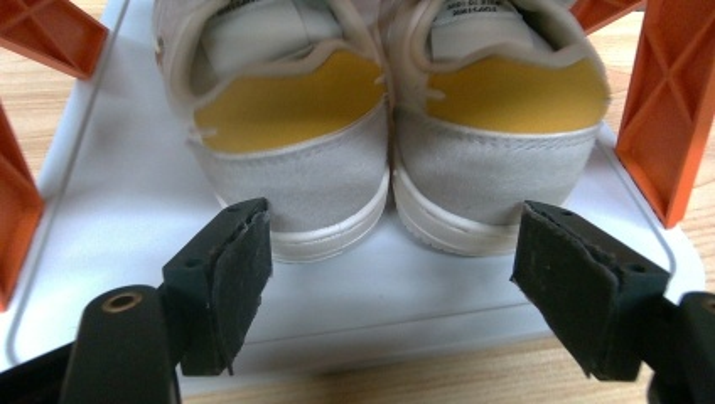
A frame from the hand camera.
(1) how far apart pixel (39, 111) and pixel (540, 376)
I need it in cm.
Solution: 24.0
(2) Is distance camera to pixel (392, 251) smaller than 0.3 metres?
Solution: Yes.
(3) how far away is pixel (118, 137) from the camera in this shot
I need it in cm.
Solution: 15.5
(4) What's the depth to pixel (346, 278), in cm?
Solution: 12.7
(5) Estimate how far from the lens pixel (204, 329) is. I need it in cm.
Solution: 6.6
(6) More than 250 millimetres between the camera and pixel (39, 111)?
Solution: No.
